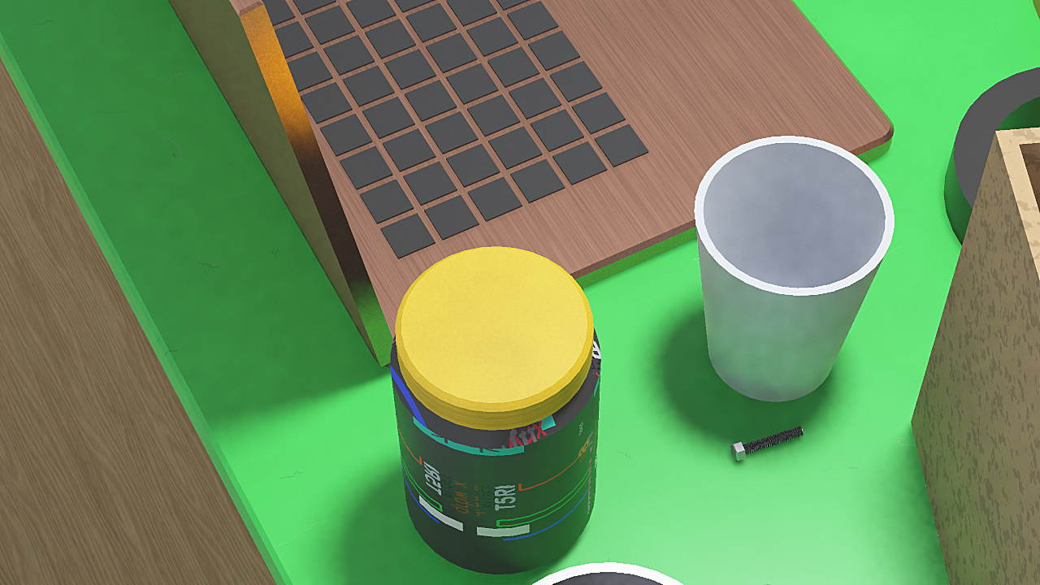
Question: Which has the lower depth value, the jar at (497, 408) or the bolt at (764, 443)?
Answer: jar

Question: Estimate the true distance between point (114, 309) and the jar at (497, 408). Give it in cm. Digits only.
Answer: 133.2

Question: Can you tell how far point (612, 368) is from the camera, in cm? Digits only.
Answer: 75.8

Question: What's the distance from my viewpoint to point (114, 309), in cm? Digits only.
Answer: 189.5

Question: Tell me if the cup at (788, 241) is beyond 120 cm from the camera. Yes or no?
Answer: No.

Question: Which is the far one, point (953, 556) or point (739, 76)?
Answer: point (739, 76)

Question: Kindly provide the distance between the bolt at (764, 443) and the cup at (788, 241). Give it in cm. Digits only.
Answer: 7.6

